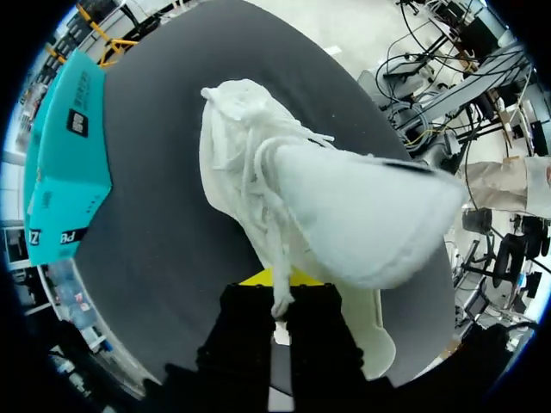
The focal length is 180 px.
1. Quick one: depth of point 188,233, in cm?
20.5 cm
2. How much distance lies between point 188,233 and point 137,192, point to point, in cm?
10.7 cm
3. Tell me the distance from the viewpoint to point 186,101. [cm]
20.8 cm
4. So how far away from us is point 173,263 in this picture, in cm?
20.3 cm
5. From the camera's point of view, is point 137,192 more than 8 cm away?
Yes
6. distance camera point 147,254
[cm]
20.2 cm
